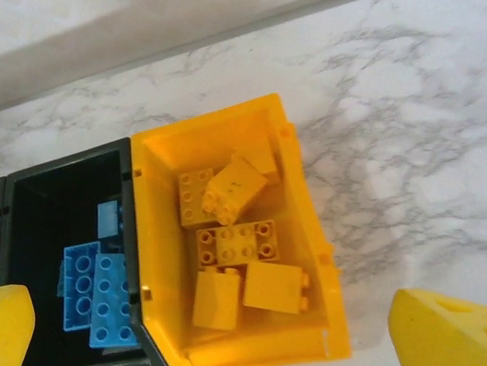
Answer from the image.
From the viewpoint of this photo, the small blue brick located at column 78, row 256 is 11.7 inches away.
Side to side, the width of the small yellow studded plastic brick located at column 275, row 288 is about 1.6 inches.
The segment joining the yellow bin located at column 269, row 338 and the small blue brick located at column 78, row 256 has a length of 6.5 inches.
